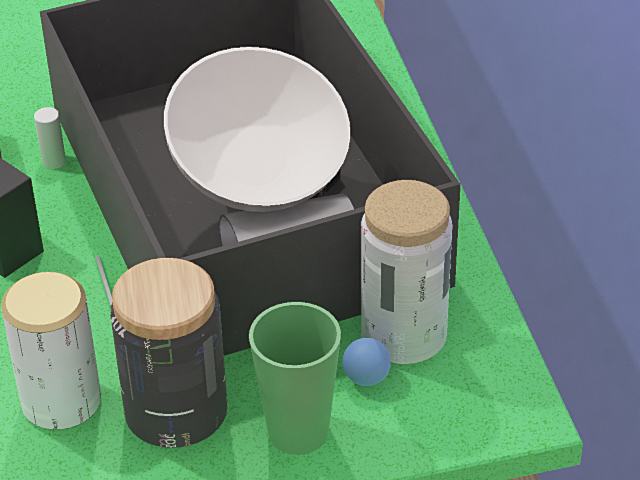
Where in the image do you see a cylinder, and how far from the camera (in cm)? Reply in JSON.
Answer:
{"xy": [50, 138], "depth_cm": 159.5}

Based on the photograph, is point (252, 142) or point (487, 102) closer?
point (252, 142)

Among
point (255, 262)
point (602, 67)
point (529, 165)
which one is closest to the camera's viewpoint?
point (255, 262)

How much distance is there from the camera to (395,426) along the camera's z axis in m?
1.378

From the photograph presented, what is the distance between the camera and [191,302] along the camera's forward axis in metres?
1.287

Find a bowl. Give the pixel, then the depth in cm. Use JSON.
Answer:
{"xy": [256, 128], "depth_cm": 153.0}

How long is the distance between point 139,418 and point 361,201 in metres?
0.343

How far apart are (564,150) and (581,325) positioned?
0.229m

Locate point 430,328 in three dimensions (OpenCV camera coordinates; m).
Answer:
(0.091, 0.073, 1.400)

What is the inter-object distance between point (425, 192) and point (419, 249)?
0.052 m

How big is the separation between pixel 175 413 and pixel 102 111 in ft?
1.476

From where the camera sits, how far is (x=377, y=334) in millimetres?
1408

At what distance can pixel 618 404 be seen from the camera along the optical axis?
2.069 m

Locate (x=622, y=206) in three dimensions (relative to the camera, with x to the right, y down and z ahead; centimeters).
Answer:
(34.5, -3.8, 193.3)

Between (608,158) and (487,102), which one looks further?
(487,102)

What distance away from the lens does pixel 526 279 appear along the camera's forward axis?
236.5 cm

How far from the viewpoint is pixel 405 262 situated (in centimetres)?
134.0

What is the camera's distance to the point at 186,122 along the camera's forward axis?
1.503 m

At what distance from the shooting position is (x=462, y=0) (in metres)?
2.435
